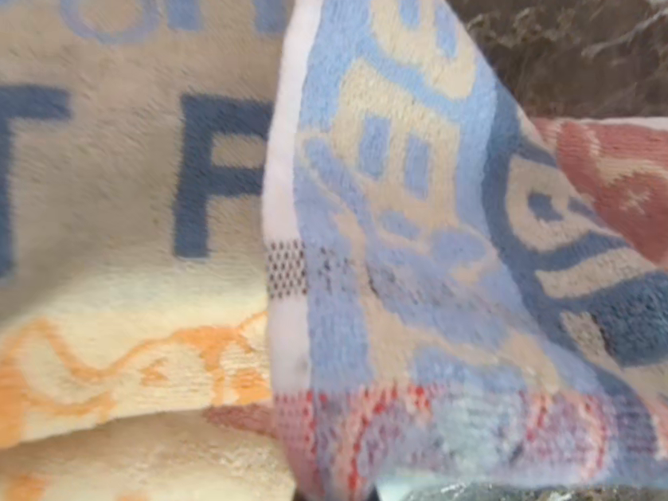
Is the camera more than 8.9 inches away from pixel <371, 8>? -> no
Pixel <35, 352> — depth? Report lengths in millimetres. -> roughly 116 millimetres
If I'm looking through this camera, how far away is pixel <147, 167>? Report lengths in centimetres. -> roughly 12.6 centimetres
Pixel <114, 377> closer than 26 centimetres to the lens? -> yes
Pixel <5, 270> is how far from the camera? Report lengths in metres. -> roughly 0.115 metres
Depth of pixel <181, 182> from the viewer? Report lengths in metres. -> roughly 0.127 metres
